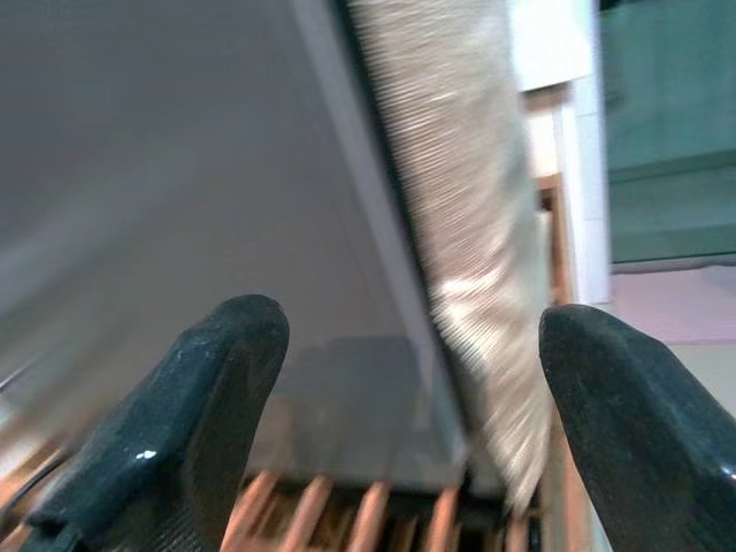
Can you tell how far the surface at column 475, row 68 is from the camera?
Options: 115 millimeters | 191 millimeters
191 millimeters
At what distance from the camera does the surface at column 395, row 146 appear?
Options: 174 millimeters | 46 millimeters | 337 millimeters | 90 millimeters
174 millimeters
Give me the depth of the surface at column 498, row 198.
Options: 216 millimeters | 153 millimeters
216 millimeters
